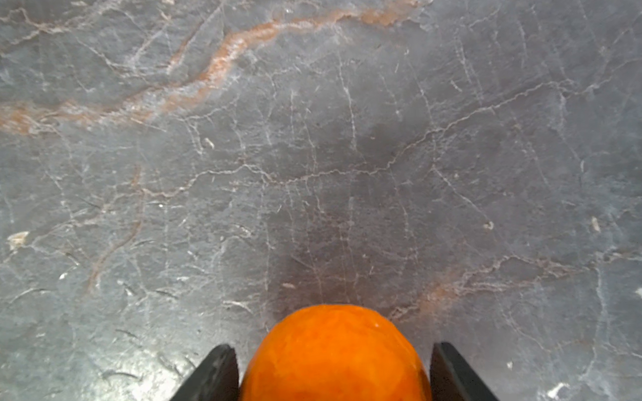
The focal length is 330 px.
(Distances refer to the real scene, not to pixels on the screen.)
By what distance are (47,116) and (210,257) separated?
0.244 feet

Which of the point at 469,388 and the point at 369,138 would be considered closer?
the point at 469,388

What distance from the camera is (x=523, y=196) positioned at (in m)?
0.121

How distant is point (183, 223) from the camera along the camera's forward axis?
123mm

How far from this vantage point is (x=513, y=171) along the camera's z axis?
0.396ft

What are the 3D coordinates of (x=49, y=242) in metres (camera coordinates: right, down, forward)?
(-0.096, 0.013, 0.123)

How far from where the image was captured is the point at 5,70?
0.121 metres

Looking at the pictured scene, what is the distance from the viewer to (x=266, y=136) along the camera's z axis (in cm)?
12.1

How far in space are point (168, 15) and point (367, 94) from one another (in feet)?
0.252

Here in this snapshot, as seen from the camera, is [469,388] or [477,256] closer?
[469,388]

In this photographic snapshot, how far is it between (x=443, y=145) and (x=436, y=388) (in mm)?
74

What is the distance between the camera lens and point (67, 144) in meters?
0.122

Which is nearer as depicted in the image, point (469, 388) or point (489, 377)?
point (469, 388)

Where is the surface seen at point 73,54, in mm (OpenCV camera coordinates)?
(-89, -50, 120)

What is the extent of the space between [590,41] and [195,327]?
0.581 ft

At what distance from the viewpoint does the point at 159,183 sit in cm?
12.2

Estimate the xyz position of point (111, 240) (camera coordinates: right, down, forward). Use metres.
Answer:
(-0.075, 0.013, 0.123)

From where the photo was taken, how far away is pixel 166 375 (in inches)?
4.92

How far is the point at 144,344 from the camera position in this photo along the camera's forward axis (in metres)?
0.125

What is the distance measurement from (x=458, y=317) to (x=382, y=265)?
33 mm

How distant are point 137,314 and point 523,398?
143 millimetres
